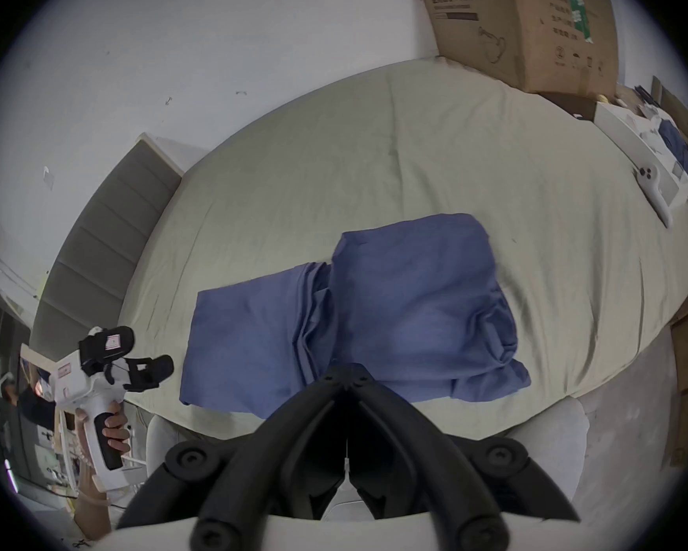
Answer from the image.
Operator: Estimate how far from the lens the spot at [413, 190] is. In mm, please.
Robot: Approximately 288 mm
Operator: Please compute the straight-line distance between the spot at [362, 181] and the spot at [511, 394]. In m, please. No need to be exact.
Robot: Approximately 0.34 m
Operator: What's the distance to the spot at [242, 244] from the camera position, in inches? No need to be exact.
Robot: Approximately 15 in
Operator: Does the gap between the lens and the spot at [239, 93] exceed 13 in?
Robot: Yep
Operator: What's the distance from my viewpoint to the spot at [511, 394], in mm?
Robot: Approximately 146 mm
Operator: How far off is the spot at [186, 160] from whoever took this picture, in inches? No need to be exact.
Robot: Approximately 38 in
